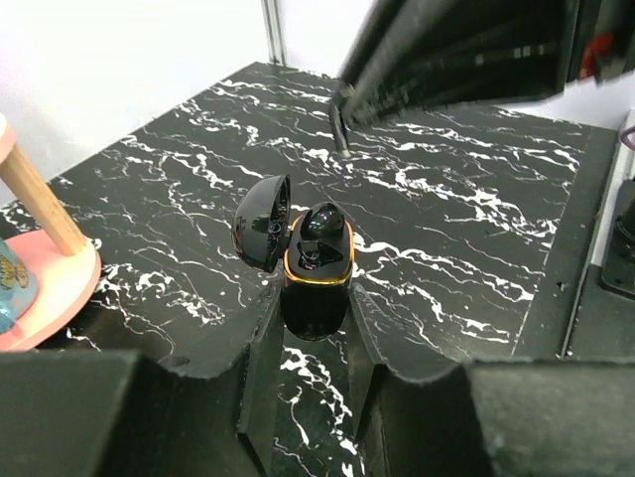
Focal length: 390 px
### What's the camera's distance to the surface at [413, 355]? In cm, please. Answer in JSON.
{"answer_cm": 7.9}

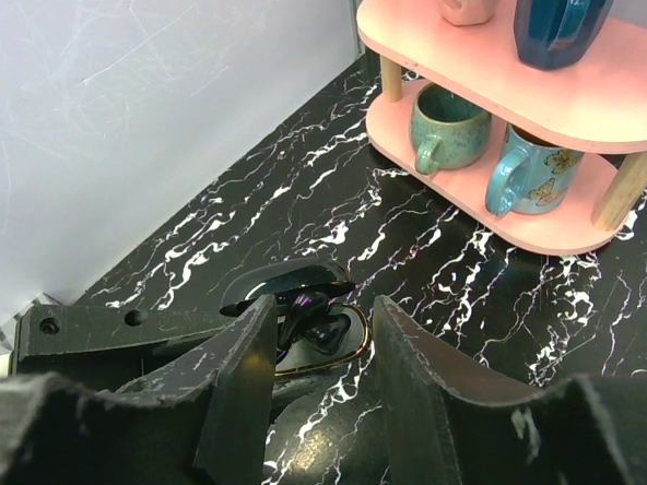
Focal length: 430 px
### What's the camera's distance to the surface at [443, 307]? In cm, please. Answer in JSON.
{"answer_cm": 50.5}

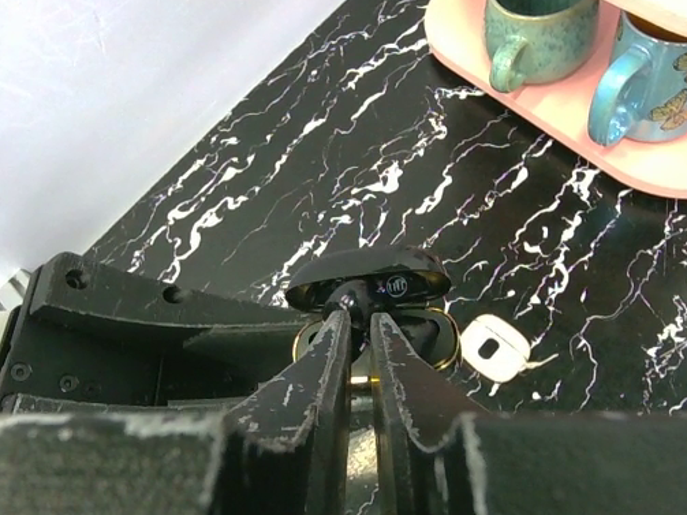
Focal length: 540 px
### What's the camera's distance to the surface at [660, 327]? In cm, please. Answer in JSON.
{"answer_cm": 41.6}

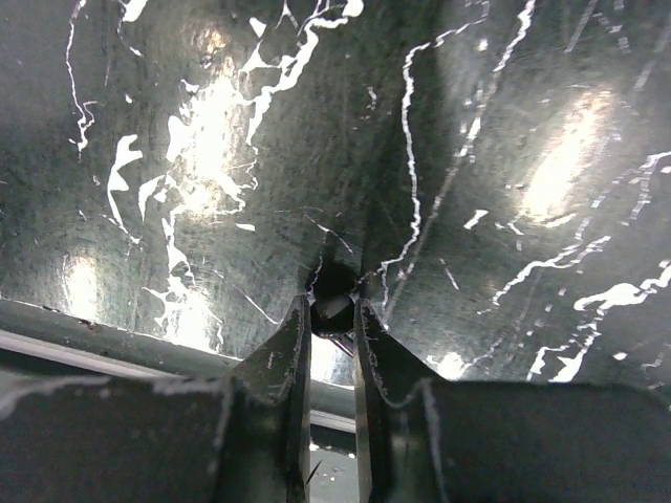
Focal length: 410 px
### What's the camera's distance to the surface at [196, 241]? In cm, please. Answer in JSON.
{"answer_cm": 14.7}

